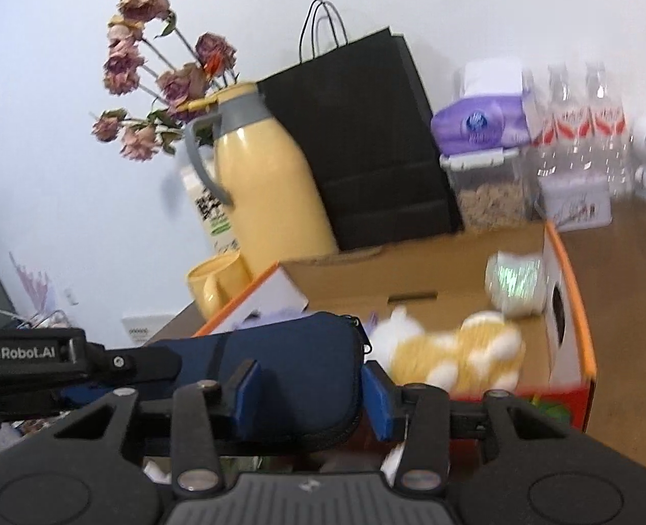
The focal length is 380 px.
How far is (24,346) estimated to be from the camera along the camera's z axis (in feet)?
0.36

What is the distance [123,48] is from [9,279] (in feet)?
7.19

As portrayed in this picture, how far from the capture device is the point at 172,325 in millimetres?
608

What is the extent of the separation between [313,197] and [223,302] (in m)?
0.19

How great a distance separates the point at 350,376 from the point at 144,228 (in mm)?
1030

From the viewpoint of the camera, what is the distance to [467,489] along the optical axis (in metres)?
0.05

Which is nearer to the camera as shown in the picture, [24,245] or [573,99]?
[573,99]

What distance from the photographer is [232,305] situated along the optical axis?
0.40 meters

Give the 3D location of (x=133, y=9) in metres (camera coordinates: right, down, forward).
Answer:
(-0.246, -0.339, 0.373)

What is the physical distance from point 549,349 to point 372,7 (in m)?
0.58

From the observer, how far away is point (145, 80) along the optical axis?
0.78 metres

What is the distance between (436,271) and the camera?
1.312 feet

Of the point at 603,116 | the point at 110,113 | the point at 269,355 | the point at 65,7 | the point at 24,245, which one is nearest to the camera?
the point at 269,355

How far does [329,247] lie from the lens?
0.56 meters

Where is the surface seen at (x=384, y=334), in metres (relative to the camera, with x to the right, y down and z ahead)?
(0.047, 0.055, 0.286)

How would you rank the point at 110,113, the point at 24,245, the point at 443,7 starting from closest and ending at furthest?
the point at 443,7
the point at 110,113
the point at 24,245

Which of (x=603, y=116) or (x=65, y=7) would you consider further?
(x=65, y=7)

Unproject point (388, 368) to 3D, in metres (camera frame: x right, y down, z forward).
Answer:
(0.045, 0.073, 0.253)

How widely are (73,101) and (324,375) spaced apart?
123.5cm

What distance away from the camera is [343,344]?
0.15 meters

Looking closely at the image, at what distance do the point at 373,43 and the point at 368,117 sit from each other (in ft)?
0.37

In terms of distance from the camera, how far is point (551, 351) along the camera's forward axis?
0.839 feet

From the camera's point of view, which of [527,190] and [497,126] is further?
[527,190]
